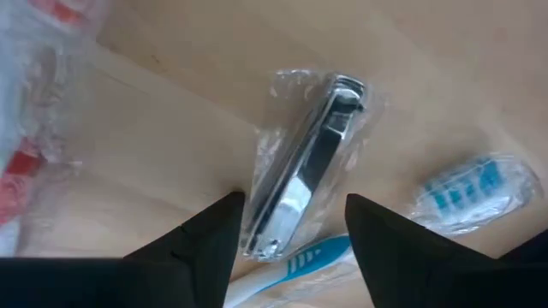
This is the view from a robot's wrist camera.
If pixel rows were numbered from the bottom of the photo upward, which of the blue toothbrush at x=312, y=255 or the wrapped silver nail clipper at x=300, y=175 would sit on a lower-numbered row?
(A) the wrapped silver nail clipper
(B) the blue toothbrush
B
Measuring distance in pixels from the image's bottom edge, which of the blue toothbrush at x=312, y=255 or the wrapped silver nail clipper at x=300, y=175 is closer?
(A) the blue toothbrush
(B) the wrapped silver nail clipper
A
